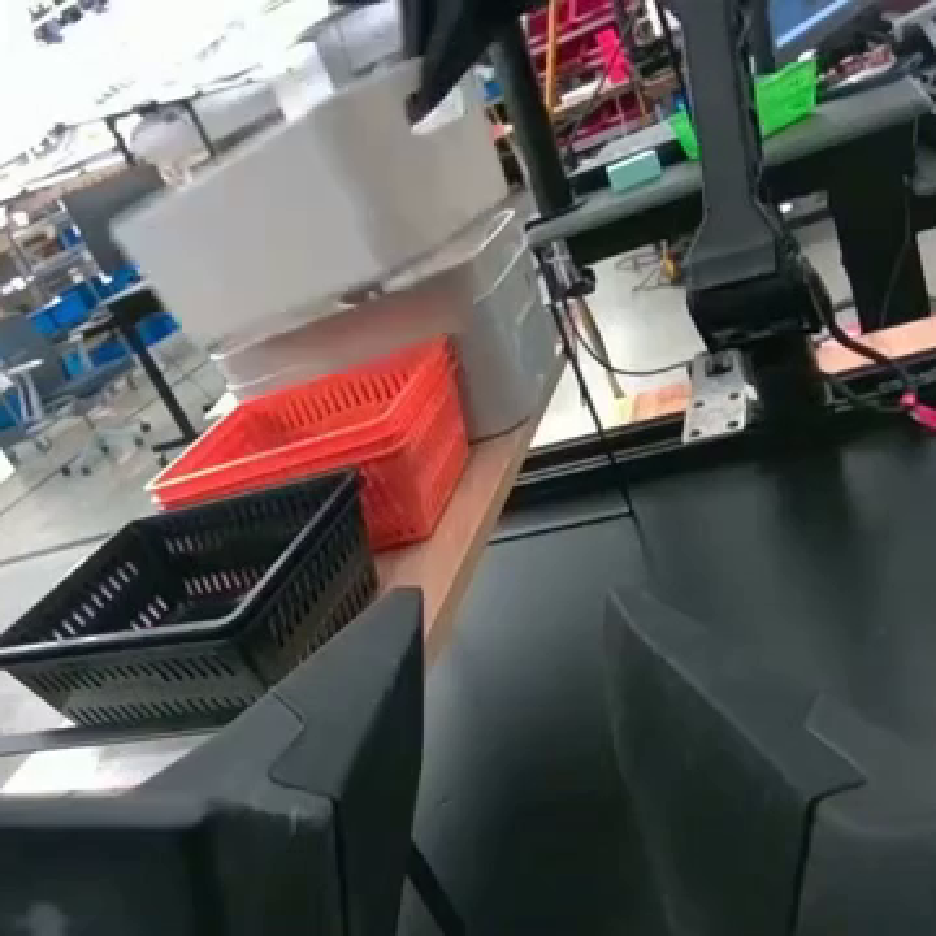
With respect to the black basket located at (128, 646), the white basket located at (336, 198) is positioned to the right in the frame.
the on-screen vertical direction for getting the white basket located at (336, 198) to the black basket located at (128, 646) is down
